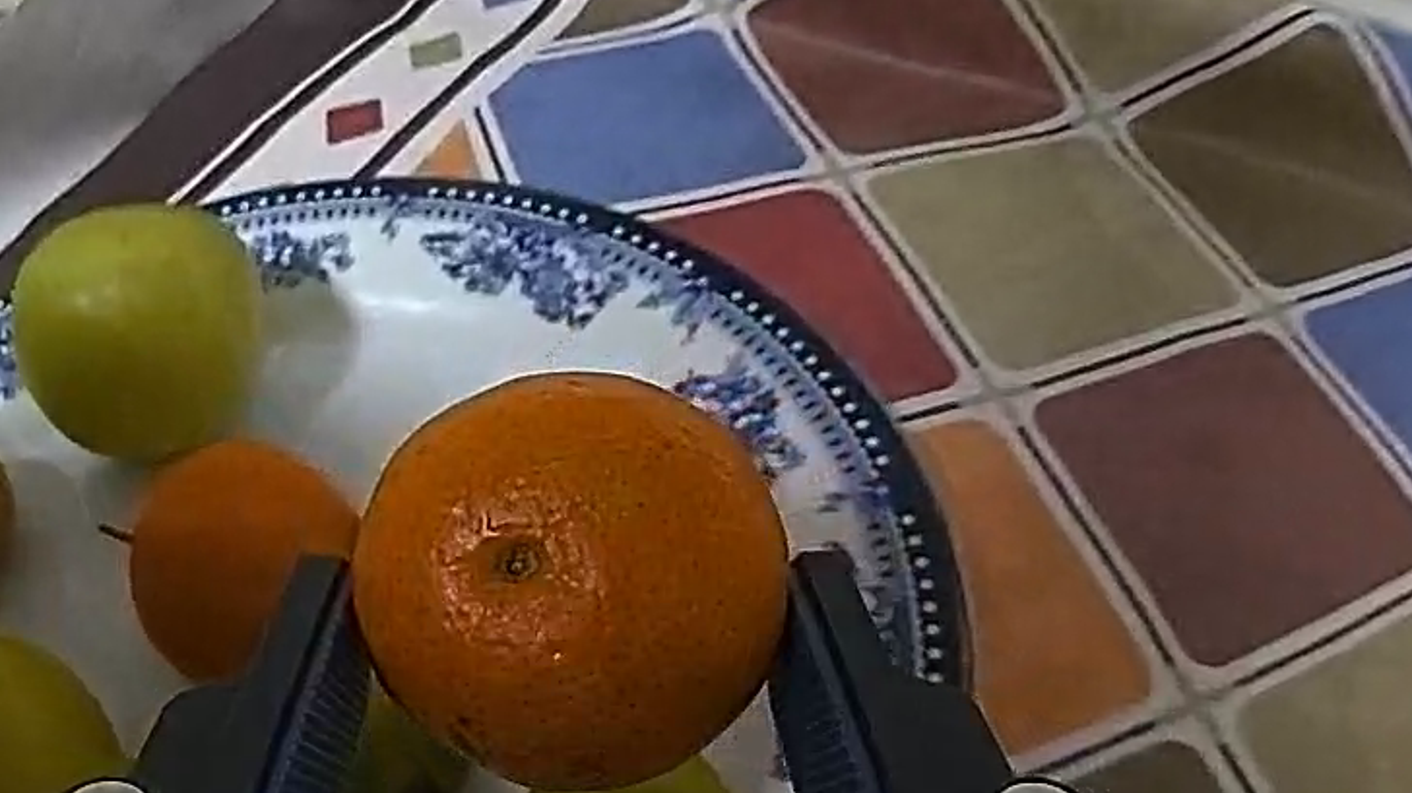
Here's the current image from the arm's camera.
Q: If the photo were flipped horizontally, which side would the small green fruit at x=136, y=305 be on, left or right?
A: Right
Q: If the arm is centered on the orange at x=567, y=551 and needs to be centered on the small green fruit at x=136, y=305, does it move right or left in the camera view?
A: Left
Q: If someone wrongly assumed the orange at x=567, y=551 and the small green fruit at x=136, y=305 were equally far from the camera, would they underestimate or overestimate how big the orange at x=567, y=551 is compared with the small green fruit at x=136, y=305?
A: Overestimate
